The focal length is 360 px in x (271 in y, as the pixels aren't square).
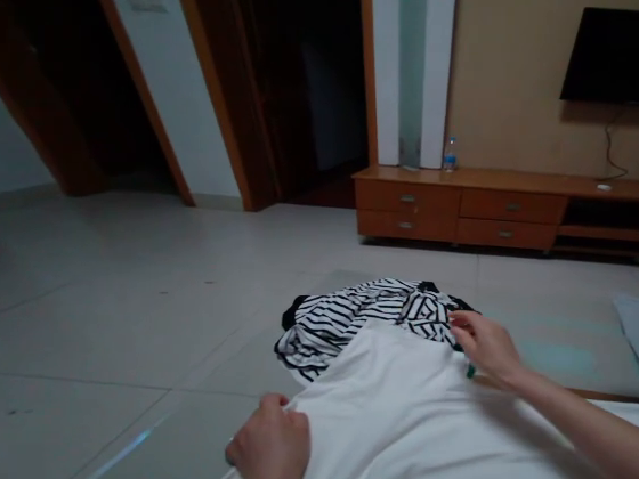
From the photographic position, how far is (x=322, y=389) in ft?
1.544

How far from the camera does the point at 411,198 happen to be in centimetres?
183.3

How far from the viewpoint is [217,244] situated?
2315mm

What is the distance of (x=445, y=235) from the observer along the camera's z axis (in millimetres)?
1814

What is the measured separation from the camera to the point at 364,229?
2.067 m

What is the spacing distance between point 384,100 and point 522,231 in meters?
1.118

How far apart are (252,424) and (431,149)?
1976mm

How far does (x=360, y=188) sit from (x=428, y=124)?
597 mm

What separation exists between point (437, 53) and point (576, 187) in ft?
3.418

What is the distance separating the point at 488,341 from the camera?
1.195 feet

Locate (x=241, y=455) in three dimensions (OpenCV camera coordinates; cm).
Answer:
(-8.0, 29.1, 37.3)

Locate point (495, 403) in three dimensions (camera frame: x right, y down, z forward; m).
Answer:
(0.209, 0.274, 0.377)

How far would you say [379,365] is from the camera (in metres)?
0.482

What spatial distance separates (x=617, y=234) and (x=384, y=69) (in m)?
1.604

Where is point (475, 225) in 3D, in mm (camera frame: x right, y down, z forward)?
(753, -113, 1683)

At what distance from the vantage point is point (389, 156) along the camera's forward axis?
2112mm

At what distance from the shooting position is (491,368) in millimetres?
337

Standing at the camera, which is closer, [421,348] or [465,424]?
[465,424]

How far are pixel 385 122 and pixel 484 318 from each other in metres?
1.879
